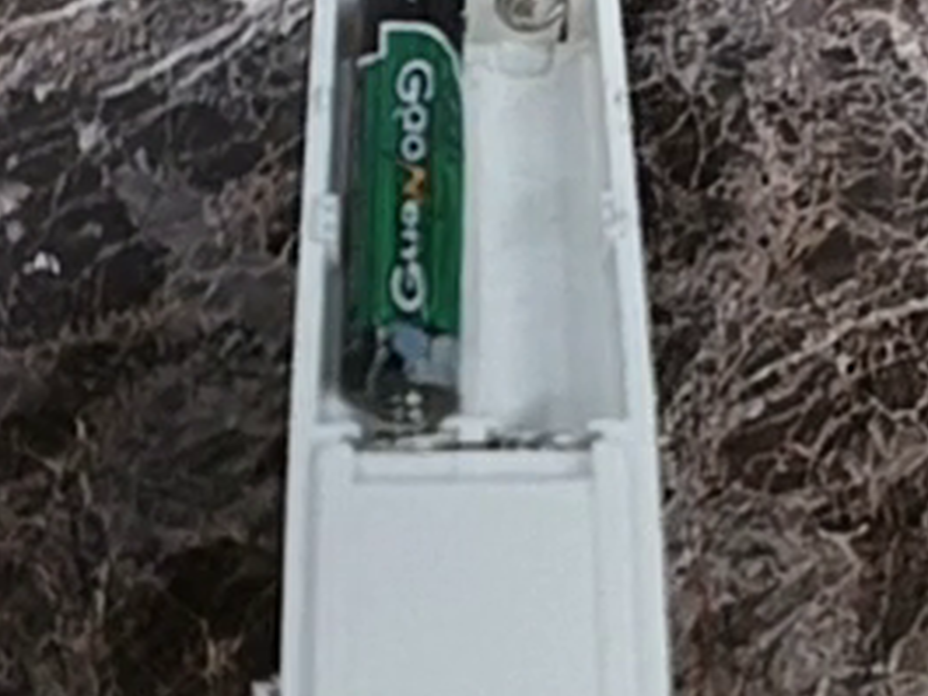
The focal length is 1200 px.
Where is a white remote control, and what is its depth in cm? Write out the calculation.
Pixel: (478, 669)
Endpoints: (285, 542), (663, 542)
Size in the image = 663 − 285 = 378 px
True size ≈ 2.8 cm
Distance = focal length × true size / size in the image = 1200 × 2.8 / 378 = 8.9 cm
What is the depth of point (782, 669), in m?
0.180
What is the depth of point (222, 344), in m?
0.191
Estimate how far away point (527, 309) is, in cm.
9.9
